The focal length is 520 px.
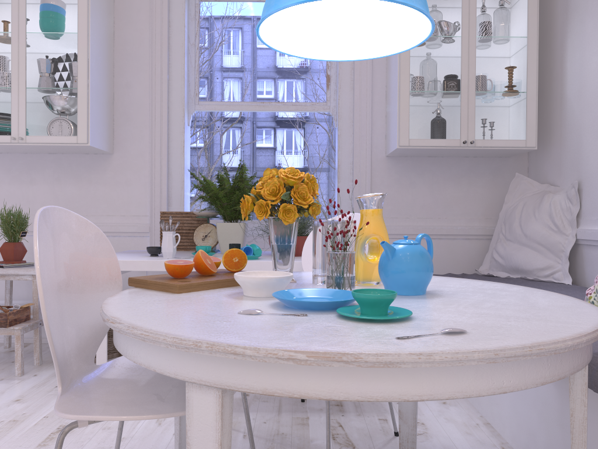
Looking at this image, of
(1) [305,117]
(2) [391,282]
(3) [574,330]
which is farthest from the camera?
(1) [305,117]

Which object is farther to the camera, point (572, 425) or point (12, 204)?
point (12, 204)

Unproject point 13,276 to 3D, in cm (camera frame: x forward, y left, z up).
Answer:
(286, 158, -29)

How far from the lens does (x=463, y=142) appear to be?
3.00 meters

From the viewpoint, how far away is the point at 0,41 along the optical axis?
3008 millimetres

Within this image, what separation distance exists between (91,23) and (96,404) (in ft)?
8.66

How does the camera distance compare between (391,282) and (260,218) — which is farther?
(260,218)

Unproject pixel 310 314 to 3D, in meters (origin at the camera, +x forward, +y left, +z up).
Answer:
(1.02, -0.02, -0.18)

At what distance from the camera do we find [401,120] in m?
3.02

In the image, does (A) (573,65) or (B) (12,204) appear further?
(B) (12,204)

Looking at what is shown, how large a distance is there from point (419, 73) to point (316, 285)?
1978 mm

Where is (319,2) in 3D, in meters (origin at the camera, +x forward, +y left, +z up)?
(1.85, -0.07, 0.79)

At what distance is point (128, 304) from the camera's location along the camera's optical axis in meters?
1.12

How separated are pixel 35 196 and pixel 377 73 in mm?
2393

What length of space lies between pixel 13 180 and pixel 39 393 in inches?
63.8

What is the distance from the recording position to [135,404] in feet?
3.45

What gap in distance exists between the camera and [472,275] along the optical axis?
10.3 ft

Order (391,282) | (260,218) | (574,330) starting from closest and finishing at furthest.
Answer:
(574,330) → (391,282) → (260,218)

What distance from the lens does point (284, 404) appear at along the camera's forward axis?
2284mm

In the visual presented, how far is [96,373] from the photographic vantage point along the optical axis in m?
1.27

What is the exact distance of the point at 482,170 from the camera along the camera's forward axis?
135 inches

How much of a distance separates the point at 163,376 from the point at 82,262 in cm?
35

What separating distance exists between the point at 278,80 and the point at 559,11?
1.77m
